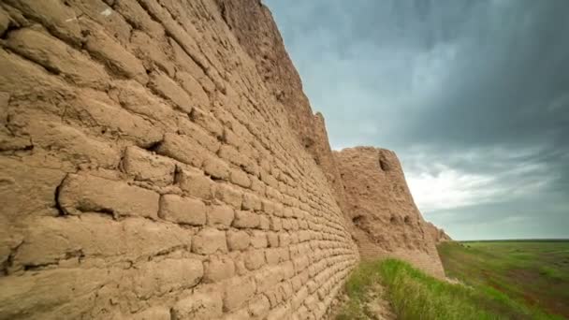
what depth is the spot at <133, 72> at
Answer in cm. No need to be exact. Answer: around 100 centimetres
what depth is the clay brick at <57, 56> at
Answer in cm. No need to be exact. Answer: around 87 centimetres
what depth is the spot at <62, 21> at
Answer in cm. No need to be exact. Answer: around 89 centimetres
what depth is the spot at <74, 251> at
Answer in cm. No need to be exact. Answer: around 84 centimetres
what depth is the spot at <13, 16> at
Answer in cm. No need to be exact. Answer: around 83 centimetres
